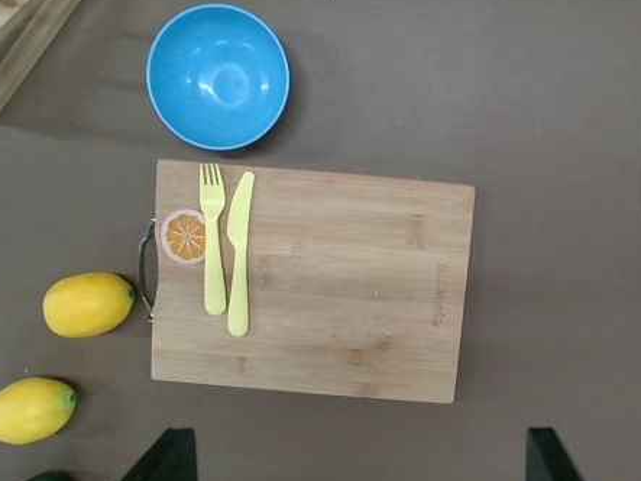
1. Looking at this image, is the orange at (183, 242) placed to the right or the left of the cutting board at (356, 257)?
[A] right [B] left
[B]
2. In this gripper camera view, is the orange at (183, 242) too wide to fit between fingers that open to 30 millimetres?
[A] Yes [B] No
[A]
